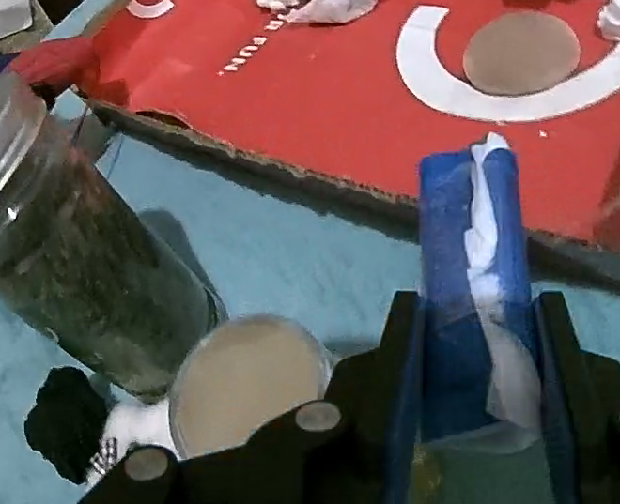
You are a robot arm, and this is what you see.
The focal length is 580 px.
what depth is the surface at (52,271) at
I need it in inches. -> I'd estimate 6.5 inches.
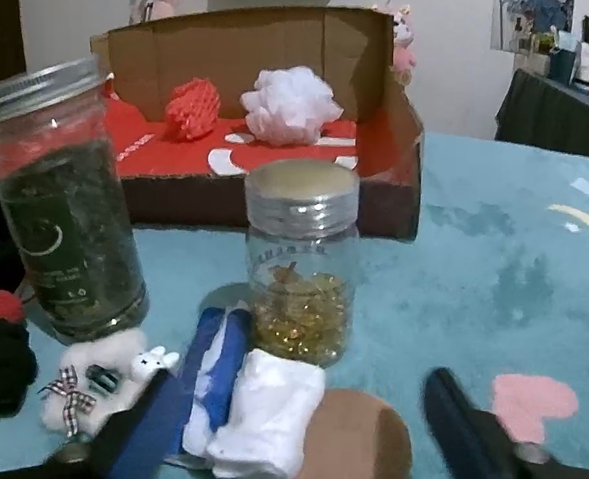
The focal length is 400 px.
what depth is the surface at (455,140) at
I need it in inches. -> I'd estimate 16.8 inches.
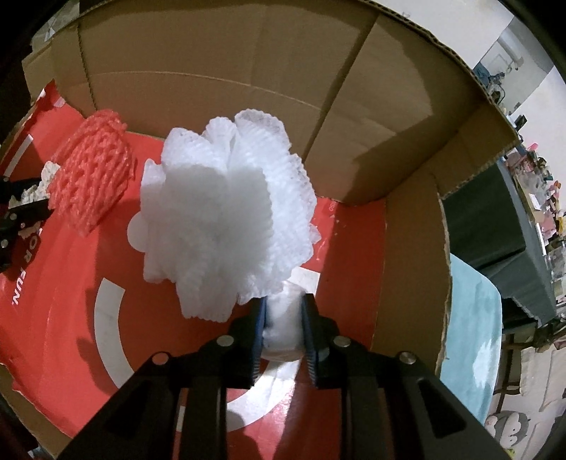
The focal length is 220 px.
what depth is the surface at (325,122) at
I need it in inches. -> I'd estimate 4.3 inches.
